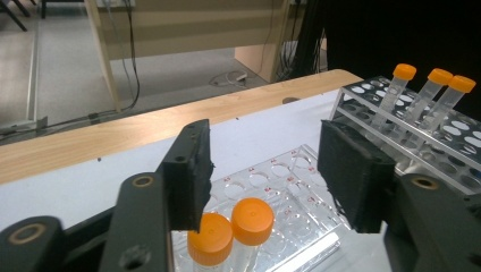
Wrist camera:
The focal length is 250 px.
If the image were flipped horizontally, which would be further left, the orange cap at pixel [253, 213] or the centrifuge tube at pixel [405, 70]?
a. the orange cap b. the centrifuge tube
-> b
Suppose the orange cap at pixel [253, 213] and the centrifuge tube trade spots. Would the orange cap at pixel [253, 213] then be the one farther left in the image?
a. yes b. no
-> b
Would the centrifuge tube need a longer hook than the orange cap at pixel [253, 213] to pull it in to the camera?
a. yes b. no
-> a
